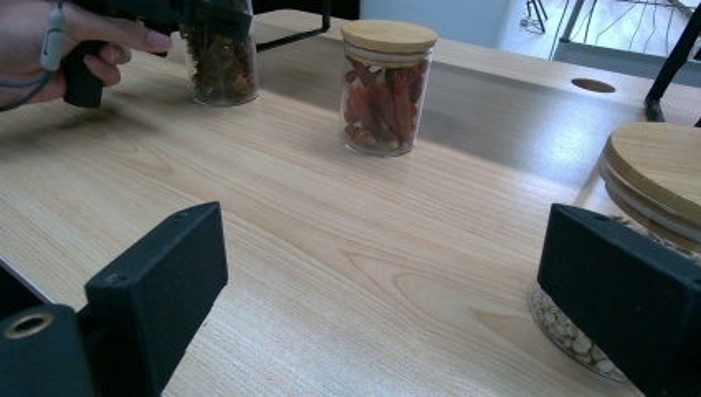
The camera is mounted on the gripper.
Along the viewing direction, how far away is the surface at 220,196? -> 181 millimeters
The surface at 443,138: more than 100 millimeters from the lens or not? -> yep
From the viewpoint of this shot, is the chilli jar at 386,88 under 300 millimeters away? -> yep
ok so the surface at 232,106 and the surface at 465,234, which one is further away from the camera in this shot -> the surface at 232,106
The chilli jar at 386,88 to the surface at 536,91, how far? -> 215 millimeters
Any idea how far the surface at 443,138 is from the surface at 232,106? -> 160 millimeters
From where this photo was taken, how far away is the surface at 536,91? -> 342 millimeters
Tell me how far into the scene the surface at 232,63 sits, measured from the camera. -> 260 millimeters
